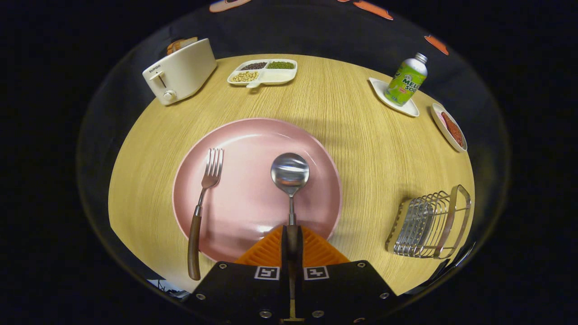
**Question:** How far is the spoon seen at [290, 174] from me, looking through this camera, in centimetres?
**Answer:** It's 15.2 centimetres away.

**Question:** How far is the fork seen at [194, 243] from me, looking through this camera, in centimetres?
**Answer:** It's 11.0 centimetres away.

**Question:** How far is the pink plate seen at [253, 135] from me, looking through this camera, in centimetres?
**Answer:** It's 20.3 centimetres away.

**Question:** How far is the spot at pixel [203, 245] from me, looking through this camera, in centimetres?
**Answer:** It's 12.9 centimetres away.

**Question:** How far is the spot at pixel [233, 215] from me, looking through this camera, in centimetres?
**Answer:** It's 16.4 centimetres away.

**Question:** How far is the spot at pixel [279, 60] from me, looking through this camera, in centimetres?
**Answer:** It's 31.2 centimetres away.

